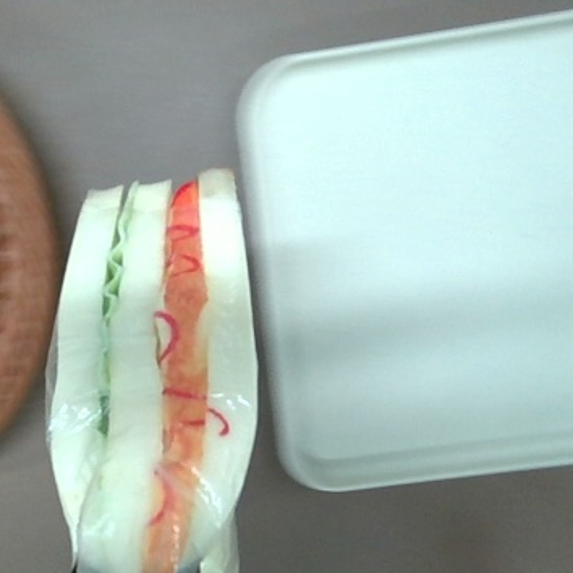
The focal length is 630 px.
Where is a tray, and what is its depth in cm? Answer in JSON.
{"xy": [497, 245], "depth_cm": 37.6}
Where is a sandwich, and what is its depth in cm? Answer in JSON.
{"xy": [157, 390], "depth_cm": 14.6}
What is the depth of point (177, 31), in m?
0.358
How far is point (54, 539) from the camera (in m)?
0.435
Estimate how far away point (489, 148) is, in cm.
36.4
